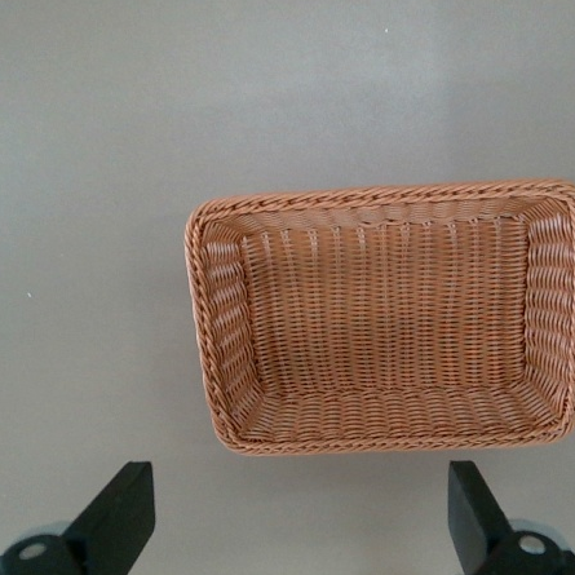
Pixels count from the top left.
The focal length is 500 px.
- If I want the fingers aimed exactly at the brown basket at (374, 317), how do I shift them without going forward?
A) left: 49 millimetres and up: 1 millimetre
B) right: 49 millimetres and up: 1 millimetre
- B)
- How far from the camera would you say the brown basket is?
A) 143 millimetres
B) 264 millimetres
C) 77 millimetres
D) 488 millimetres
- D)
